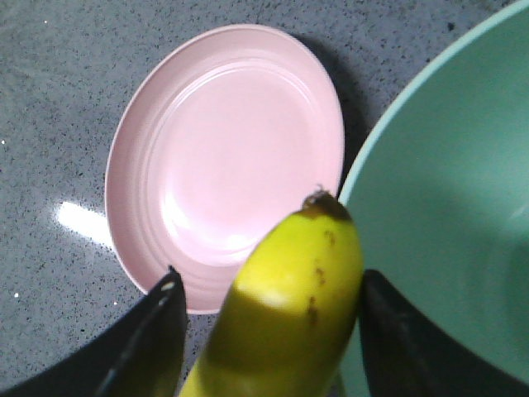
1. What is the fingertip distance to the green bowl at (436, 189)?
About 94 millimeters
2. If the gripper moves 79 millimeters in the direction it points, is it still short of the pink plate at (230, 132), or not?
Yes
3. How far from the tips of my gripper is the banana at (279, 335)?
About 23 millimeters
4. In the end effector's frame, what is the left/right and up/down move toward the pink plate?
25 millimeters left and 6 millimeters up
